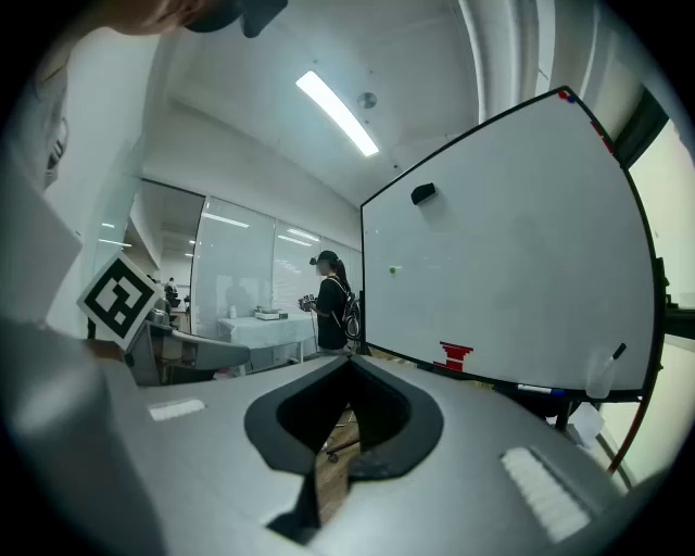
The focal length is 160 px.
What depth would a depth sensor at the camera report for the spot at (399, 319)? I need it in centimetres.
Answer:
75.9 cm.
Is it the case that the spot at (459, 369) lies farther from the camera than the spot at (429, 191)? True or false?
Answer:
False.
Out of the spot at (290, 286) and the spot at (320, 125), which is closer in?
Answer:
The spot at (320, 125).
Work out how far the spot at (238, 270) is from the camera's viewpoint. I need it in centimetres.
Answer:
204.7 cm.
Find the distance between the spot at (478, 160) and the camera. I need it in centimetres.
Answer:
42.7 cm.
